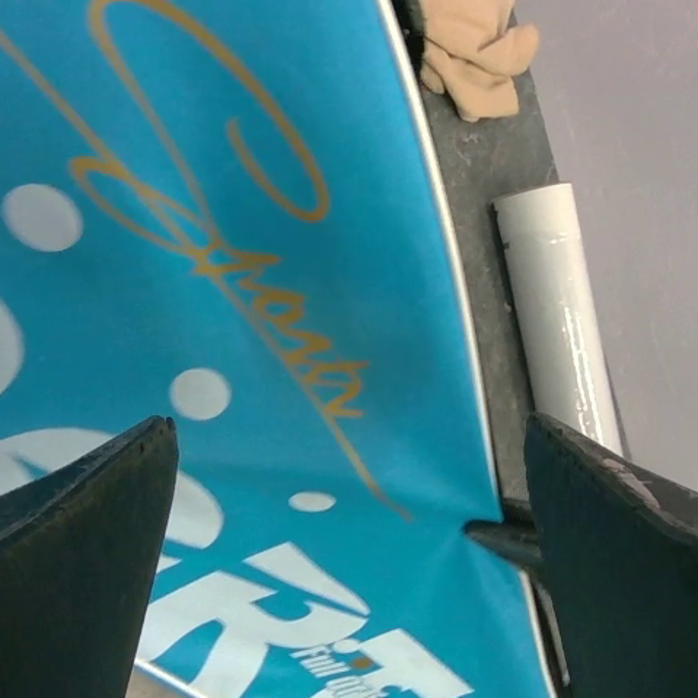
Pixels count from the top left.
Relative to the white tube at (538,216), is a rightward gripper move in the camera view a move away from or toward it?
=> toward
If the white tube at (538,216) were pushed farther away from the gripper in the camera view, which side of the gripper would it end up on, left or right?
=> right
